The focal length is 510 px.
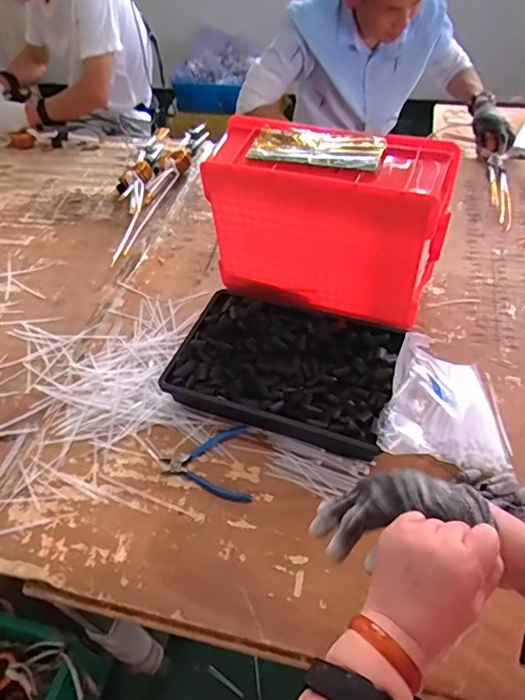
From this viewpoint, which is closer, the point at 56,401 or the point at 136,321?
the point at 56,401

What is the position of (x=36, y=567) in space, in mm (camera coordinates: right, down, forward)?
(-312, 300, 702)

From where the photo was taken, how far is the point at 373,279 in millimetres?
880

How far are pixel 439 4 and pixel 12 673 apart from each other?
5.614 feet

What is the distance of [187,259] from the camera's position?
111.5 centimetres

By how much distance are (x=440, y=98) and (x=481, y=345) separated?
0.982 meters

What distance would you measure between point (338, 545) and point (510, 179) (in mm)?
1061

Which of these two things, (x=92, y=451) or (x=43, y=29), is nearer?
(x=92, y=451)

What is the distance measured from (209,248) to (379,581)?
87.6 cm

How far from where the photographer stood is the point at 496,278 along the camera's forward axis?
3.294 ft

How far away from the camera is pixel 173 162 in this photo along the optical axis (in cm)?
129.9

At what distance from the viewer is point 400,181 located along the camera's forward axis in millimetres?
852

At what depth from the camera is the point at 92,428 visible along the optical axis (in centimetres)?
83.9

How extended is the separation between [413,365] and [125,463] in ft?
1.547

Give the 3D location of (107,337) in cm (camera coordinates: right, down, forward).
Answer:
(-29.6, -2.5, 97.3)

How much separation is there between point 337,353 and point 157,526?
390mm

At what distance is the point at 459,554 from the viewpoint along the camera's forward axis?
0.355 meters

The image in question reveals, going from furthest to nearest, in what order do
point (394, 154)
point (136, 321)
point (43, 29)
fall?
point (43, 29), point (136, 321), point (394, 154)

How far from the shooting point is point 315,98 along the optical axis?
1.364 metres

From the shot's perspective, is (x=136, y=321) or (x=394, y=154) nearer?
(x=394, y=154)

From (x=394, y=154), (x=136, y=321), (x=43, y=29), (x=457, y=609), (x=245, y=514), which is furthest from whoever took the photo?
(x=43, y=29)

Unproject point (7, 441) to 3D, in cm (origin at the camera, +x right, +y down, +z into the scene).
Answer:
(-41.7, 14.9, 83.4)

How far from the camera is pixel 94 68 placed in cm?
147.0
